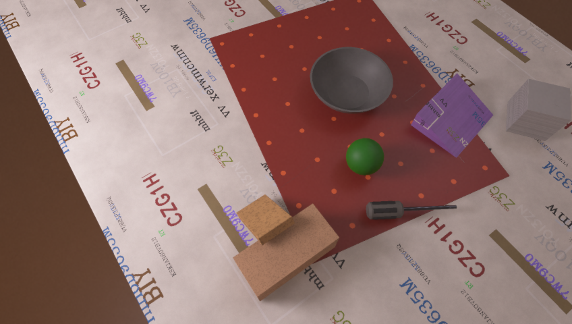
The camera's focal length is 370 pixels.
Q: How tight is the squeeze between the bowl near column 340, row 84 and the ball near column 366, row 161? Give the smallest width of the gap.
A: 4cm
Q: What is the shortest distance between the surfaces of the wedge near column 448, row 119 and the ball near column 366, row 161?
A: 8cm
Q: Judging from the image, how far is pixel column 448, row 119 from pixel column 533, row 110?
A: 11cm
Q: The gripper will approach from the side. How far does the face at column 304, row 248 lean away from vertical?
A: 90°
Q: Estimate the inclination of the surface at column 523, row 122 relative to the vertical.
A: 0°
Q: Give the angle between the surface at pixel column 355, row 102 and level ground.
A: 0°
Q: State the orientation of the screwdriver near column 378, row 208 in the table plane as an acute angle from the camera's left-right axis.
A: 3°
